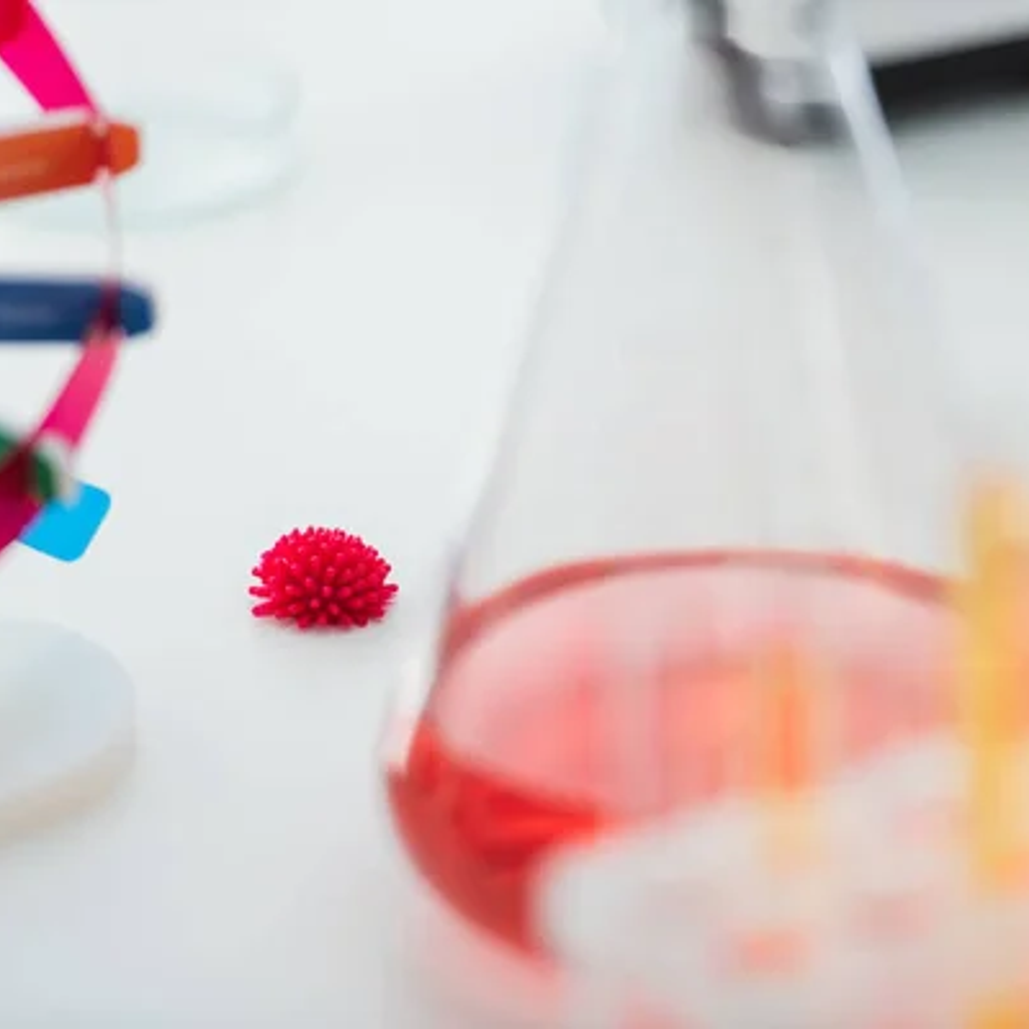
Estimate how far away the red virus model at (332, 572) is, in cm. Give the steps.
Opposite edges: (248, 589), (398, 589)
Actual size ≈ 2.7 cm
Apparent size = 398 - 248 = 150 px
Focal length ≈ 4300 px
Depth = focal length * actual size / apparent size = 4300 * 2.7 / 150 = 77.4 cm
